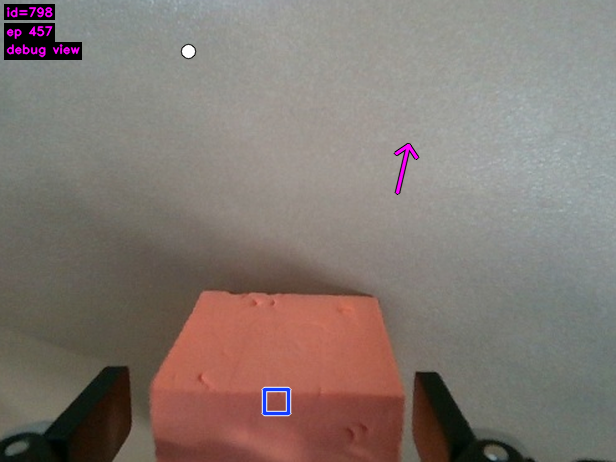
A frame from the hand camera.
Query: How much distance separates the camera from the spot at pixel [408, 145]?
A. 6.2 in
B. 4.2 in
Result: A
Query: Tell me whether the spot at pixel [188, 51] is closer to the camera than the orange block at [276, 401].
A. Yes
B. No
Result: B
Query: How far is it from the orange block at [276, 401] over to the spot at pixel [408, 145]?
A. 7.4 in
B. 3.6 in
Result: B
